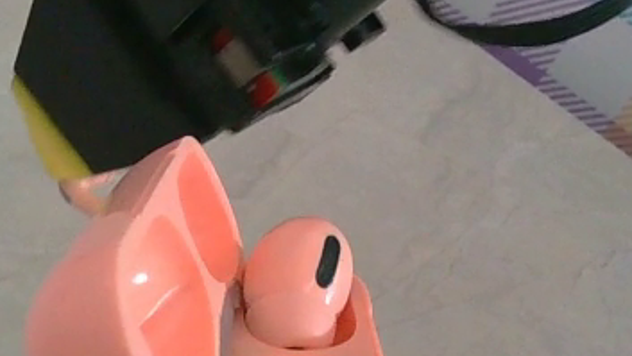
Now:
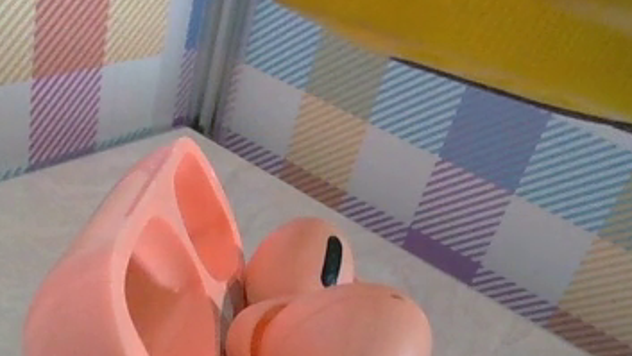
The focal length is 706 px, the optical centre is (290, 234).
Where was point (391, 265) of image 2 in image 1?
[461, 54]
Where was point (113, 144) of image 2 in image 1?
out of view
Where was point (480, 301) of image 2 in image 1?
[542, 99]
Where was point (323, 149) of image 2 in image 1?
out of view
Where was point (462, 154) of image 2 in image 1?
out of view
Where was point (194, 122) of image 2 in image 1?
out of view
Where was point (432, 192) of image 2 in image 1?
out of view
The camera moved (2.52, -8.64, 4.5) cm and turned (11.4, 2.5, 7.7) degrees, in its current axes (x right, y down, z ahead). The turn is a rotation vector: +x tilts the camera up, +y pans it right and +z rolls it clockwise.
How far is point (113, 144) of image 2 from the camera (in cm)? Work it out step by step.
In image 1: out of view, so can't triangulate
Depth by eye: about 78.2 cm
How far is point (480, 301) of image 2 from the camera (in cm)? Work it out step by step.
In image 1: (542, 99)
Lens distortion: small
Without the rotation = (542, 99) rotated by (-11.4, -2.5, -7.7) degrees = (492, 212)
Parallax in y = 212 - 301 = -89 px
Pixels from centre = 212 - 234 = -22 px
Depth = (focal length * move down - pixels from centre * move ahead) / parallax = (706 * (-8.64) - (-22) * 4.5) / (-89) = (-6099.84 - (-99)) / (-89) = -6000.84 / (-89) = 67.4 cm
